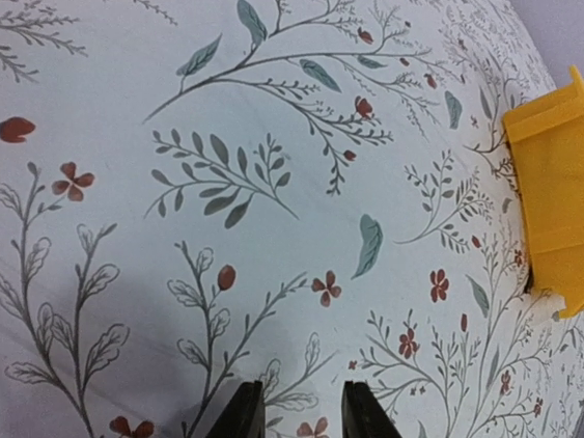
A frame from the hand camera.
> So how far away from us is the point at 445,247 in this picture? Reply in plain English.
17.0 cm or so.
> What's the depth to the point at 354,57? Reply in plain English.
About 16.7 cm.
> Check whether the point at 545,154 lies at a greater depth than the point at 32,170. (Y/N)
Y
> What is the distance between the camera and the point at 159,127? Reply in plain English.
10.8 cm or so.
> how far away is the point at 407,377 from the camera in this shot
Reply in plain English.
13.8 cm.
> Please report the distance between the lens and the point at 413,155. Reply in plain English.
Its depth is about 17.2 cm.
